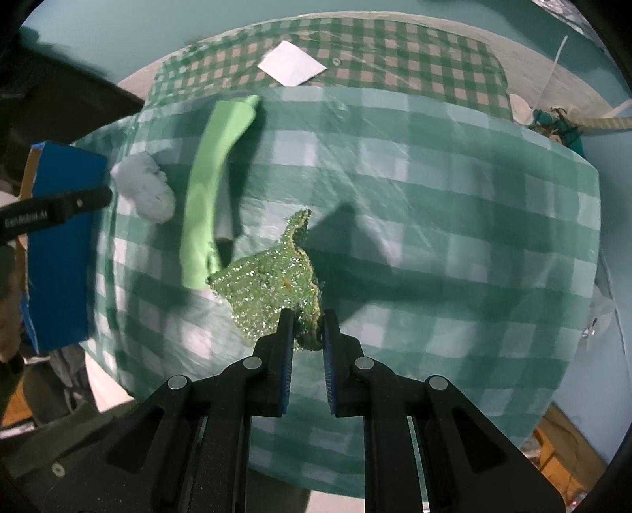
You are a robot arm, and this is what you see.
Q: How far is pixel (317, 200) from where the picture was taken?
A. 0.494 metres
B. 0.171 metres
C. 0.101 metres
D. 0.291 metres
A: B
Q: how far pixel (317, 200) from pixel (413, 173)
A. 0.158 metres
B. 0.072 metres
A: B
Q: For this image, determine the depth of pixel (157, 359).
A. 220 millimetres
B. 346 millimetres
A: A
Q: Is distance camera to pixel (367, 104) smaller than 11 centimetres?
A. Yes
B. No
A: B
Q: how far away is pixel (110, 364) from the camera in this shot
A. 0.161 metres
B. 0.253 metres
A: B
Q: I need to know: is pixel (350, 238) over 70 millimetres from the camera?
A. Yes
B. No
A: A
